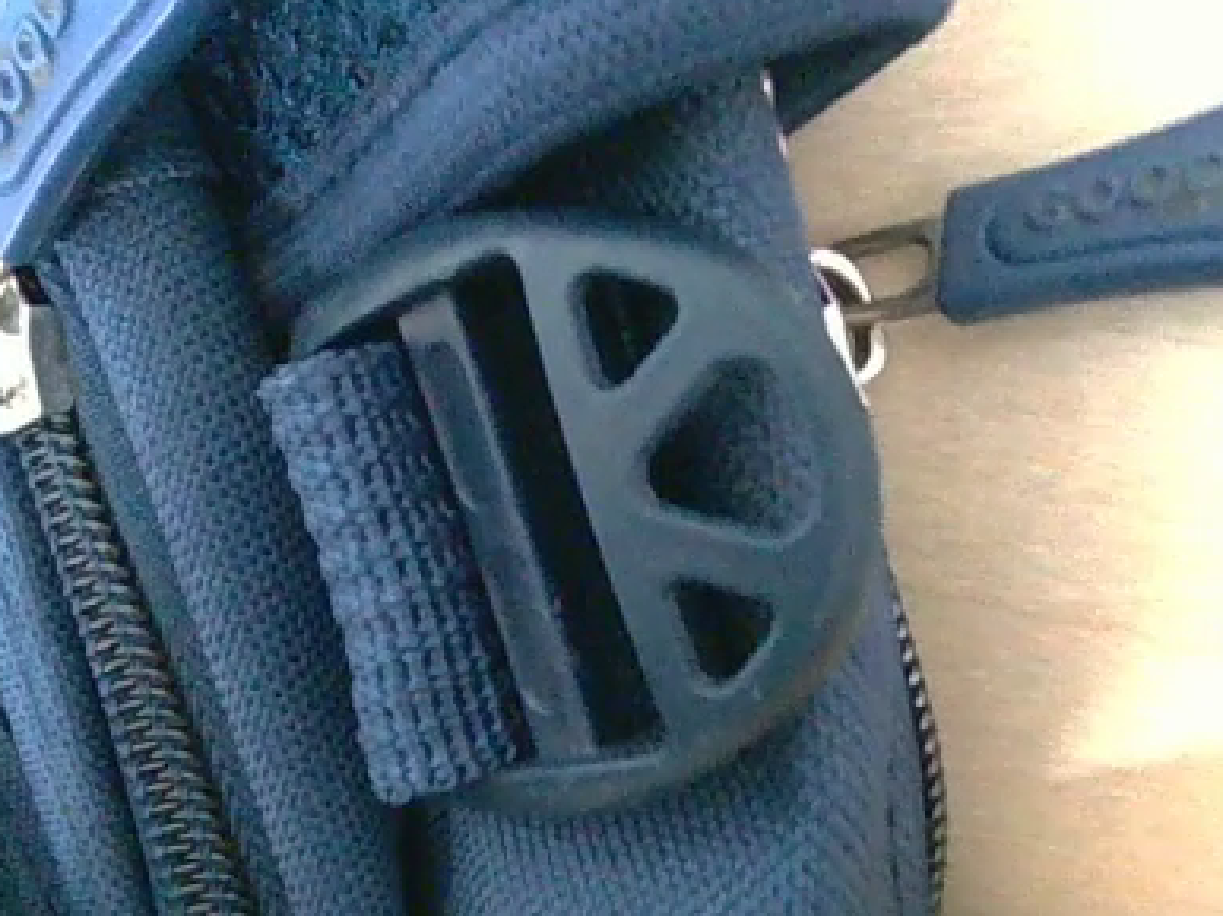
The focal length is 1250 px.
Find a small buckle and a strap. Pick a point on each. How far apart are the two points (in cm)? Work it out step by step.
Small buckle: pixel (676, 603), depth ≈ 6.6 cm
Strap: pixel (435, 698), depth ≈ 7.3 cm
Difference in the image plane ≈ 1.4 cm
Depth difference = 7.3 − 6.6 = 0.7 cm
Straight-line distance = √(difference in the image plane² + depth difference²) = √(1.4² + 0.7²) = 1.6 cm
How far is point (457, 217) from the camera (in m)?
0.068
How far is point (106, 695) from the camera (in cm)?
8.7
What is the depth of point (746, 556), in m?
0.064
